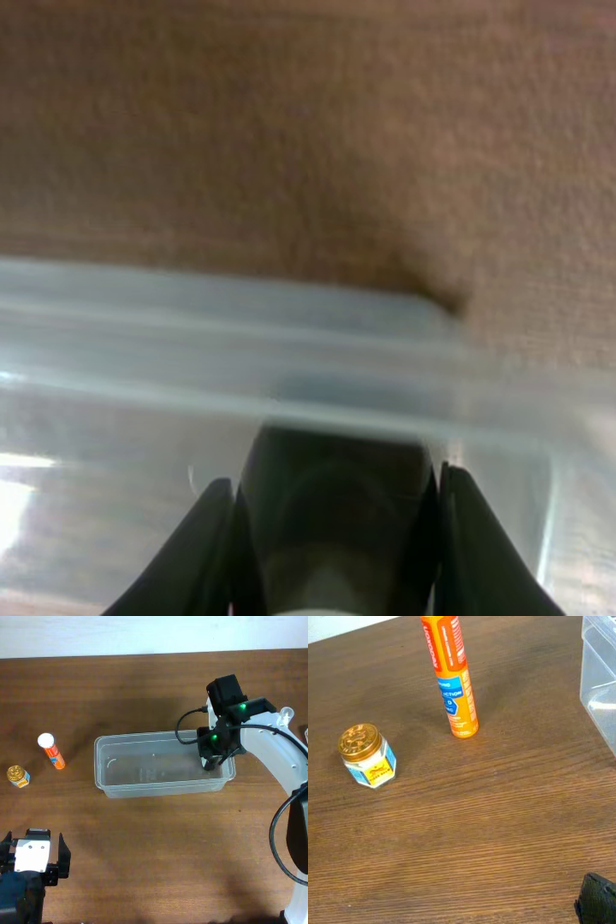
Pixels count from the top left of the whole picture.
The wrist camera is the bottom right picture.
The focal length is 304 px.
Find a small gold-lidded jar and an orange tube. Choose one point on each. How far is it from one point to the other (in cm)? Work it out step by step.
Small gold-lidded jar: at (365, 756), depth ≈ 26.2 cm
Orange tube: at (448, 677), depth ≈ 25.4 cm
Difference in the image plane ≈ 9.7 cm
Depth difference = 26.2 − 25.4 = 0.8 cm
Straight-line distance = √(difference in the image plane² + depth difference²) = √(9.7² + 0.8²) = 9.7 cm
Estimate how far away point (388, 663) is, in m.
0.445
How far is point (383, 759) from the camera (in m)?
0.274
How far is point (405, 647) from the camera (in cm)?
46.0
